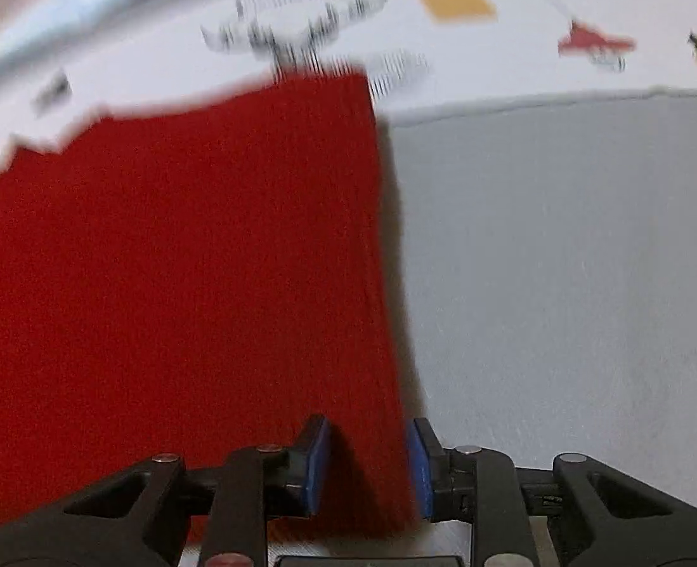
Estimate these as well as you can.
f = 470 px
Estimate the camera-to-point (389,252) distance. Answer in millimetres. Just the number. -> 256
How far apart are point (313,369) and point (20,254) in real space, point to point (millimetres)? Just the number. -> 193
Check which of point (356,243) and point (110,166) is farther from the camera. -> point (110,166)
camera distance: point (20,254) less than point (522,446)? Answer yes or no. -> no
